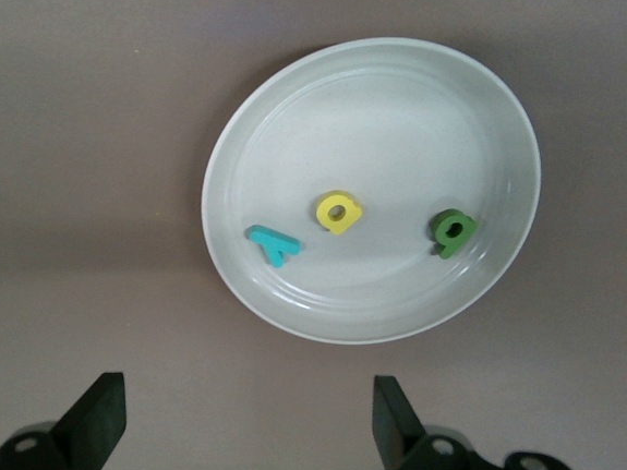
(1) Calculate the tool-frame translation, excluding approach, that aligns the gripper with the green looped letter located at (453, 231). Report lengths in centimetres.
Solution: 12.6 centimetres right / 4.5 centimetres up
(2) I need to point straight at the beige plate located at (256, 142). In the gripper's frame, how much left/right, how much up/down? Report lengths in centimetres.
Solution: 0.2 centimetres left / 10.1 centimetres up
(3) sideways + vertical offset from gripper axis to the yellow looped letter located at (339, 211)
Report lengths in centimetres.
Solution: 5.0 centimetres right / 5.9 centimetres up
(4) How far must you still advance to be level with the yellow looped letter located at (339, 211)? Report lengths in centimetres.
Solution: 11.5 centimetres
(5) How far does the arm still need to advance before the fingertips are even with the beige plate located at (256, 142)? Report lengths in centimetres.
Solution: 9.2 centimetres
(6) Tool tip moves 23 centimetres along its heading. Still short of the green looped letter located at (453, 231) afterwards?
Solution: No
